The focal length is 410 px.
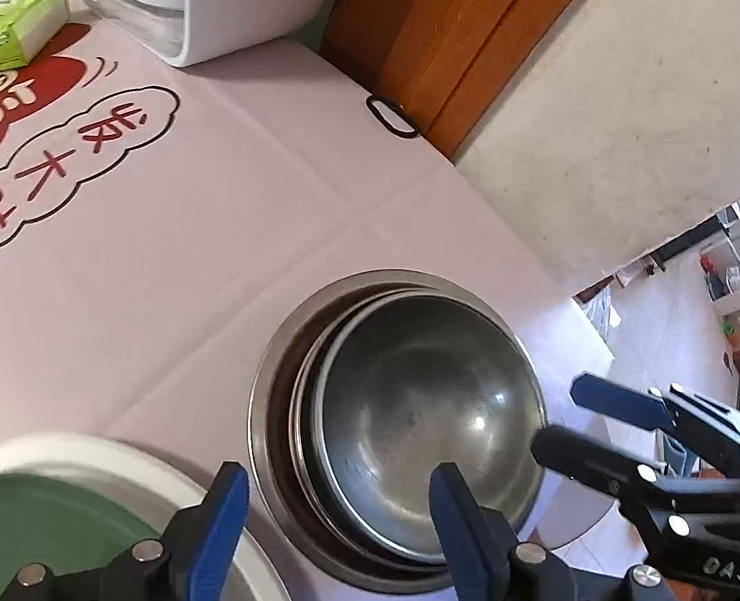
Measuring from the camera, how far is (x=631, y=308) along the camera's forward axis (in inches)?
56.90

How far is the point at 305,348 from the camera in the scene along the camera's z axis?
16.1cm

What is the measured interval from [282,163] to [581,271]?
9.74 inches

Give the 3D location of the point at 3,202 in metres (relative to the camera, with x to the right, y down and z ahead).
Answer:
(-0.244, -0.082, 0.193)

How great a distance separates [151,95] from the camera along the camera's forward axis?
0.862 feet

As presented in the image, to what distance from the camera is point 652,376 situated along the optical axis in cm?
136.5

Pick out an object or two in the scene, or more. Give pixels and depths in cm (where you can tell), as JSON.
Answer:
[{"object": "pale printed tablecloth", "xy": [176, 236], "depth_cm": 22.4}, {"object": "green plate", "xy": [22, 558]}]

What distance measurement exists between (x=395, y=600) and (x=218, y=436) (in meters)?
0.133

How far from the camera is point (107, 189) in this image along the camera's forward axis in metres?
0.221

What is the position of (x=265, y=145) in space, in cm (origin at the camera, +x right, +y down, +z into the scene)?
(-7.0, -11.2, 27.2)

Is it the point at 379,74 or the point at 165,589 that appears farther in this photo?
the point at 379,74

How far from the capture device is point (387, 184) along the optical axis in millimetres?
291

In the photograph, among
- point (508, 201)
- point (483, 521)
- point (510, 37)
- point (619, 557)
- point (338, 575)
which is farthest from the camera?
point (619, 557)

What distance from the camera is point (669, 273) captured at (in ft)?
5.702

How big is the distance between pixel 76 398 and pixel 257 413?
10.9 cm

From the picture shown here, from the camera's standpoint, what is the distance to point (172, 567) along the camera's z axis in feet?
0.198

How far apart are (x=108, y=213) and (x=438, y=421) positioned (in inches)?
8.80

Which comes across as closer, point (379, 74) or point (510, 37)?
point (510, 37)
